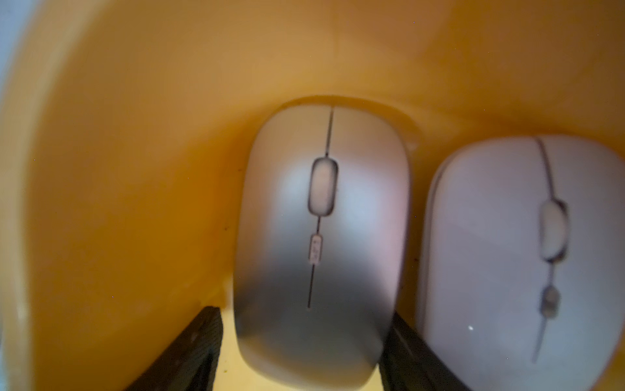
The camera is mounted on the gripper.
From the viewpoint of this shot, is point (241, 208) under 20 centimetres away? Write 1 for yes and 0 for no.
1
In this image, which is closer: point (226, 334) or point (415, 354)?
point (415, 354)
How distant is point (459, 343) from point (226, 334), in centimetres? A rough figure will do. Digits only.
10
depth from camera for point (459, 343)
Measure in centimetres. A rough figure will do. Digits only.
7
Give the depth of point (377, 315) relative to the camera. Measure in centimetres. A rough figure will do. Digits only.
8
Between point (238, 199) and point (241, 208), what's the distance, in centimetres? A rough figure will do. Digits only.
2
farther from camera: point (422, 305) or point (238, 199)?
point (238, 199)
